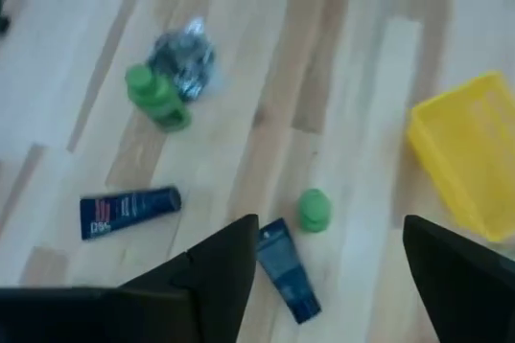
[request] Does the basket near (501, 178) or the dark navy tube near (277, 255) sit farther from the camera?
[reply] basket
